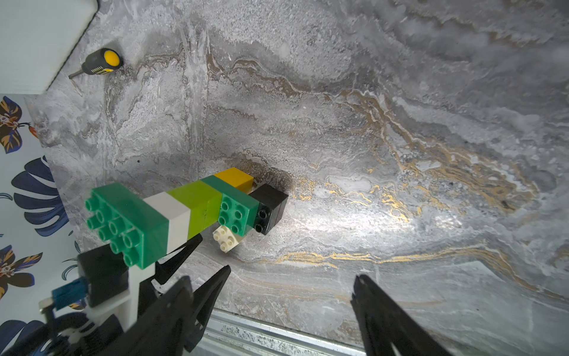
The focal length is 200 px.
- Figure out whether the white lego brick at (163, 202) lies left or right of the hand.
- Left.
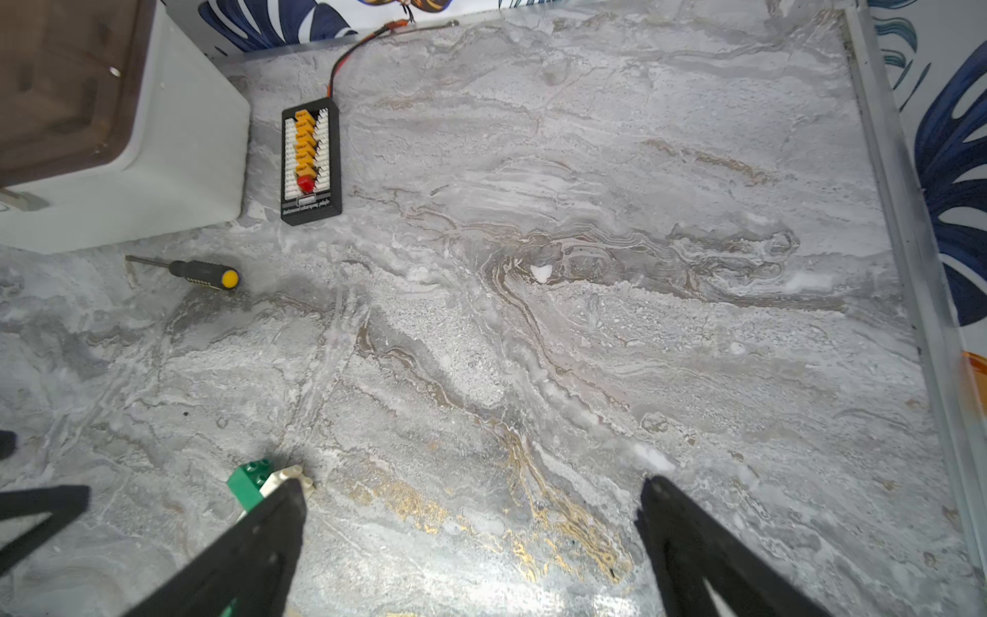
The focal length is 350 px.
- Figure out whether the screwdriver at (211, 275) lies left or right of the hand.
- Left.
